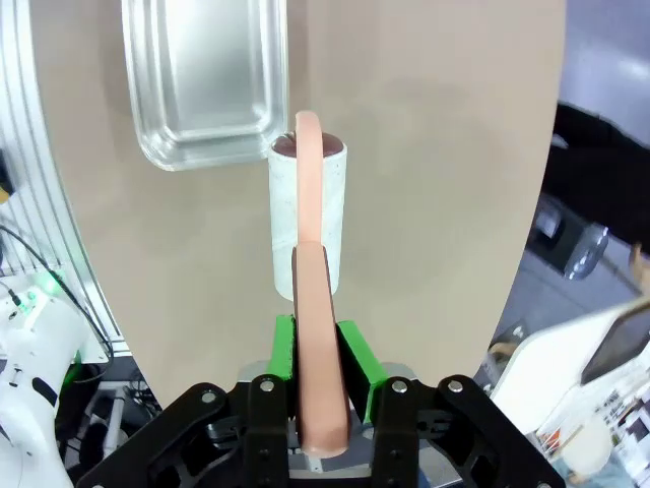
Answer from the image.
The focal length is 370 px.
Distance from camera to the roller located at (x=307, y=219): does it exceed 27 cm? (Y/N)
N
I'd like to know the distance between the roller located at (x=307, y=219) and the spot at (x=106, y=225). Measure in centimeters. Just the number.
29.6
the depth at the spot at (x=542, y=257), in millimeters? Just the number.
1377
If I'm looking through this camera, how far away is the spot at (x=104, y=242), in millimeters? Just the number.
368
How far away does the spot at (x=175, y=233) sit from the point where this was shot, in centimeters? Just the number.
38.2
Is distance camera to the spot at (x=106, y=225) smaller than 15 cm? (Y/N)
N
